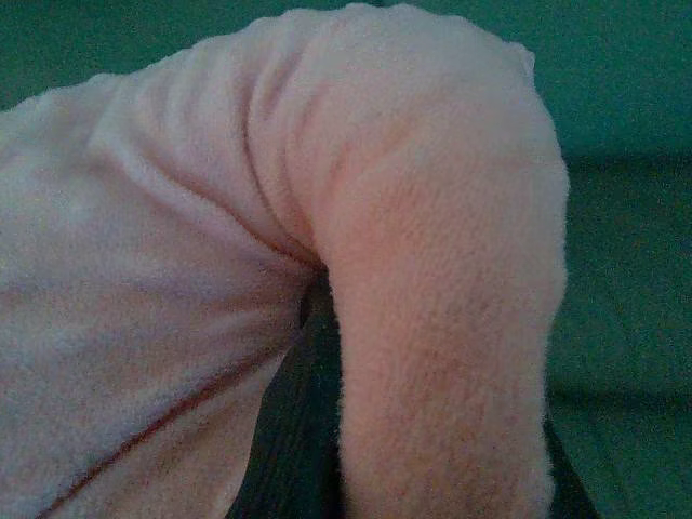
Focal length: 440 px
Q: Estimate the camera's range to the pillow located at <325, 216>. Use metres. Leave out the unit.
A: 0.073
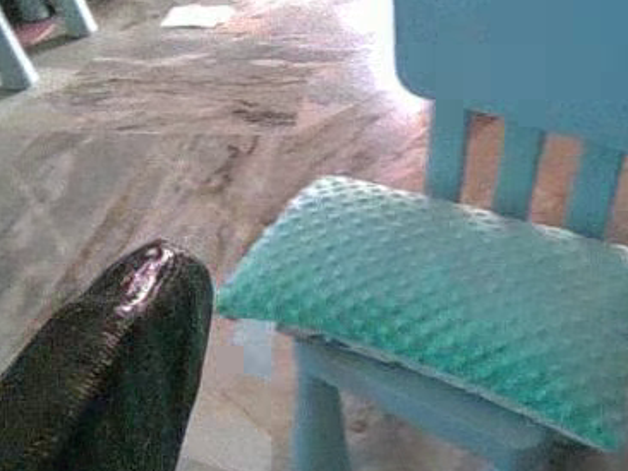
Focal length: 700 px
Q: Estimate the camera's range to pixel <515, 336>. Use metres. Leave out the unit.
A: 0.632
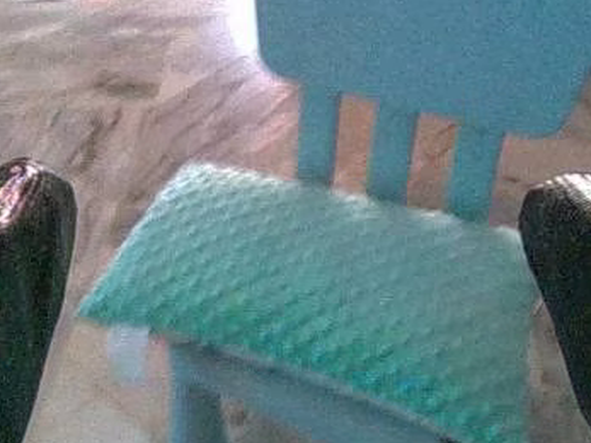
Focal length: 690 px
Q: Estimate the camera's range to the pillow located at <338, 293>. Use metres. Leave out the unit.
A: 0.657
